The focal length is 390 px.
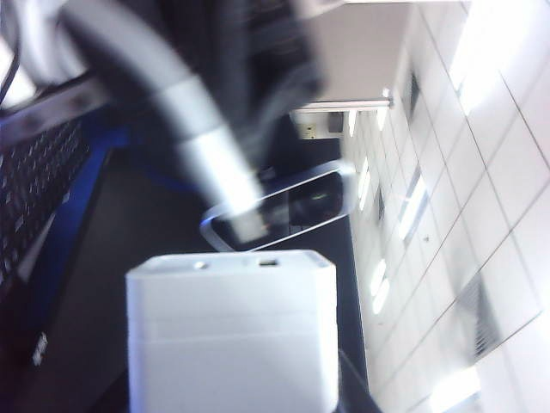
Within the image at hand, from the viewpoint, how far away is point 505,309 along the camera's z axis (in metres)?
2.48

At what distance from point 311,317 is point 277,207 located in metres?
0.10

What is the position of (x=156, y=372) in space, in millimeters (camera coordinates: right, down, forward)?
(-28, 38, 91)

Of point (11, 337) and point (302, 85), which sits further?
point (11, 337)

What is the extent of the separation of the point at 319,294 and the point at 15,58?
0.70 m

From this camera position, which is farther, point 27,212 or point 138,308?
point 27,212

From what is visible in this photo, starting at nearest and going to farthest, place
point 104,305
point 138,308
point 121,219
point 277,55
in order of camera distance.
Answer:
point 138,308
point 277,55
point 104,305
point 121,219

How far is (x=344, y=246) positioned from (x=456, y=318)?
3.09 metres

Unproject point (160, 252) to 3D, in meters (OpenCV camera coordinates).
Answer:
(-0.151, 0.059, 0.493)

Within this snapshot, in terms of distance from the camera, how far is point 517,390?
2.26 m

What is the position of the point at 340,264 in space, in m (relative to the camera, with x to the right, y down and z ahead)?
(0.071, 0.069, 0.454)

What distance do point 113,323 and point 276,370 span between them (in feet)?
1.34

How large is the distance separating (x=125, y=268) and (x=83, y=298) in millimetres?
56

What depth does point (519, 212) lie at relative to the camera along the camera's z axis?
243.4cm

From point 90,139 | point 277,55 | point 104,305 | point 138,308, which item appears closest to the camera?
point 138,308

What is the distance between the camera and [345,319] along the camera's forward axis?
41.6 cm

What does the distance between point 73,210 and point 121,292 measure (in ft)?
1.07

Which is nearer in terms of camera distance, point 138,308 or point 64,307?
point 138,308

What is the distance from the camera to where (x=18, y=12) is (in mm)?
612

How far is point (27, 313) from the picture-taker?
0.60 meters

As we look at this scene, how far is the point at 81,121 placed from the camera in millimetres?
740

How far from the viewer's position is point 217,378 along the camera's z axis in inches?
3.62

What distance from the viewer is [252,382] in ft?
0.30
